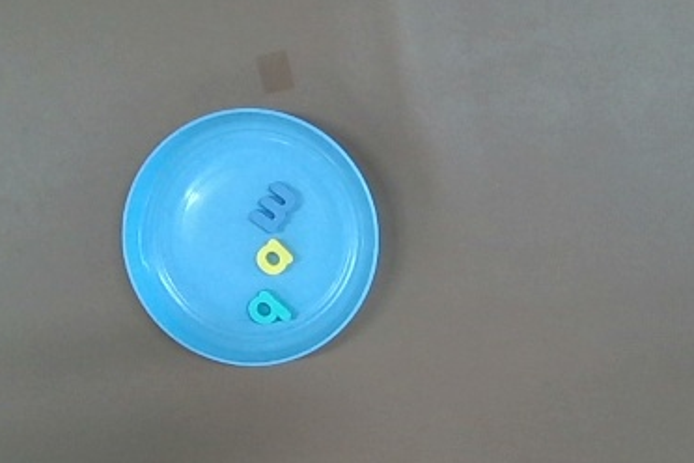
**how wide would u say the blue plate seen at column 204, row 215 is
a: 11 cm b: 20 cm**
b

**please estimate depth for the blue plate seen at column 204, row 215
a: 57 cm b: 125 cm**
a

